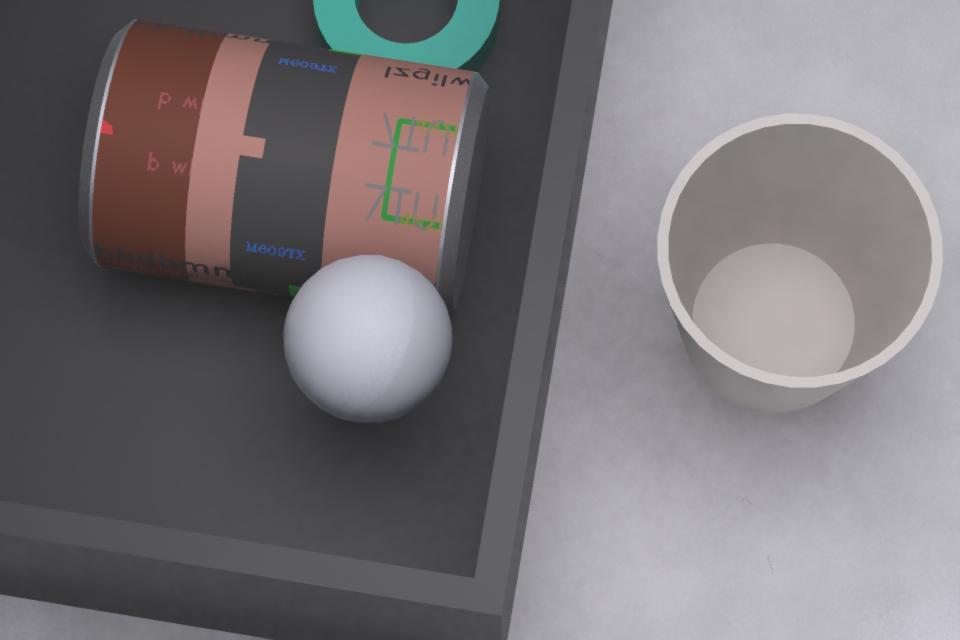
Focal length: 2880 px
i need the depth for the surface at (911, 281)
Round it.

Relative to the camera, the surface at (911, 281) sits at a depth of 81 centimetres.

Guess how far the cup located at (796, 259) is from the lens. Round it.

From the lens, the cup located at (796, 259) is about 88 centimetres away.

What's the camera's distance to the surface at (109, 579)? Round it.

The z-distance from the camera to the surface at (109, 579) is 79 centimetres.

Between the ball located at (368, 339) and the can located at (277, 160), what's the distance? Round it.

The vector from the ball located at (368, 339) to the can located at (277, 160) has a length of 6 centimetres.

